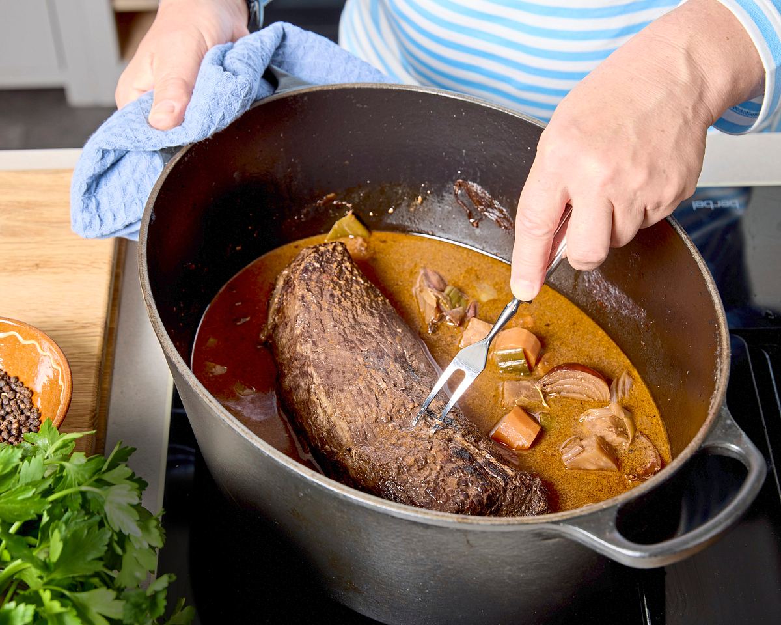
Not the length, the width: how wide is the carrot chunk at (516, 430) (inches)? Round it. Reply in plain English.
1 inch wide.
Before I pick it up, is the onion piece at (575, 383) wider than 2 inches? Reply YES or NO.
NO
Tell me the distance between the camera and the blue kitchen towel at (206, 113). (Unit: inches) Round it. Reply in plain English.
It's 26 inches away.
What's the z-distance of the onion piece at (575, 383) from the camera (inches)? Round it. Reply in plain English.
Close to 27 inches.
